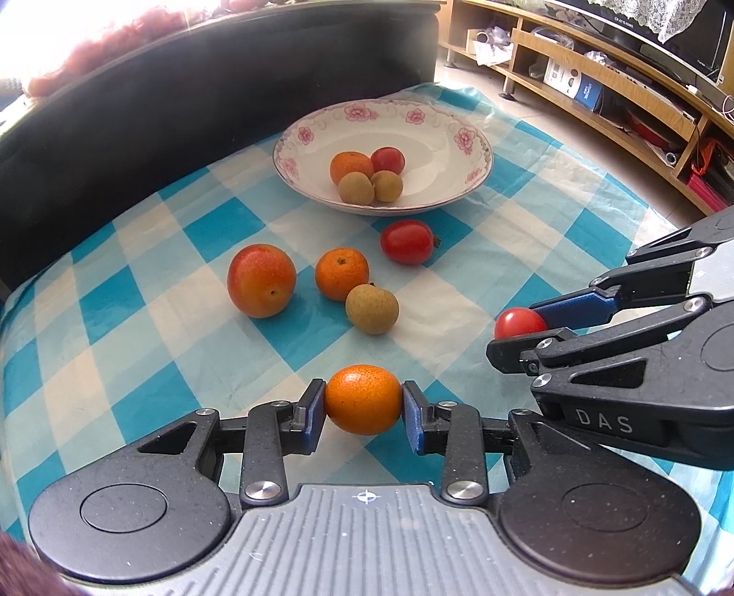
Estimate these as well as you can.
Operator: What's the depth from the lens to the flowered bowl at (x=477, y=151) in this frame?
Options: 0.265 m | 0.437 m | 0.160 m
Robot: 0.265 m
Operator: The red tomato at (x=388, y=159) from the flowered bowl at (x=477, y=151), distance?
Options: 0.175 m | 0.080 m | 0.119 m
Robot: 0.080 m
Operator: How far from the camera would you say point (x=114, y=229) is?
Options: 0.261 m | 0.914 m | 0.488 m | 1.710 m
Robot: 0.261 m
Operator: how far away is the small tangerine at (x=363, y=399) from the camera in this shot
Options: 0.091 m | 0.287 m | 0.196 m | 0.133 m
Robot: 0.133 m
